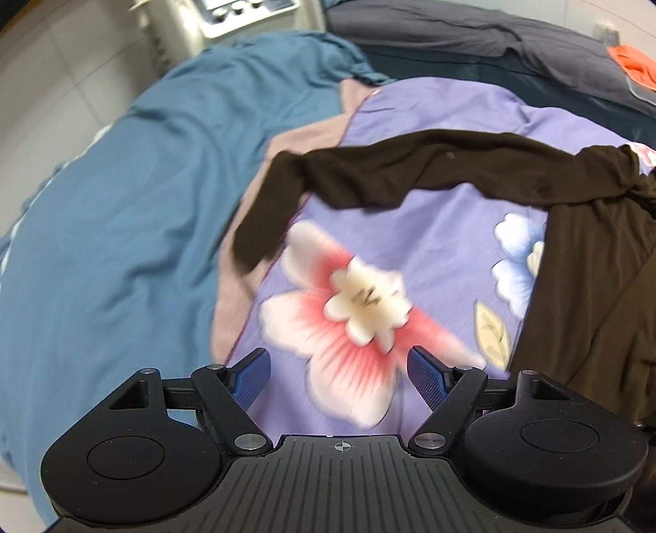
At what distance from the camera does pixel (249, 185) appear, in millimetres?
Approx. 298 mm.
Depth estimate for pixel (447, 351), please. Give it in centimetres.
Approx. 19.0 cm.
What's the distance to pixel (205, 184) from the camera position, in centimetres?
Approx. 28.8 cm.
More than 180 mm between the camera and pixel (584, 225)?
Yes.
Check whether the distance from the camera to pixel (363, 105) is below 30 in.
Yes.
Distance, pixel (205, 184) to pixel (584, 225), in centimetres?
Approx. 40.0 cm.
